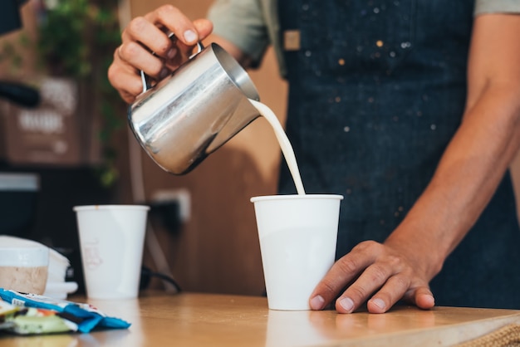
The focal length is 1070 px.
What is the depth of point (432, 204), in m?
1.061
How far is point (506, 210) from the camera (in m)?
1.246
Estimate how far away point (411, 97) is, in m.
1.250
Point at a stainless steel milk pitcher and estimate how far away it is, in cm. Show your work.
Pixel: (193, 109)
Opposite edges: (144, 149), (242, 70)
Apparent size = √((242 - 144)² + (149 - 70)²) = 126 px
Actual size ≈ 12.4 cm
Distance from the camera = focal length · actual size / apparent size = 1070 · 12.4 / 126 = 105.3 cm
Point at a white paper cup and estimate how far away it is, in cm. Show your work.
Pixel: (296, 245)
Opposite edges: (286, 310), (302, 194)
Apparent size = √((302 - 286)² + (310 - 194)²) = 117 px
Actual size ≈ 10.1 cm
Distance from the camera = focal length · actual size / apparent size = 1070 · 10.1 / 117 = 92.4 cm
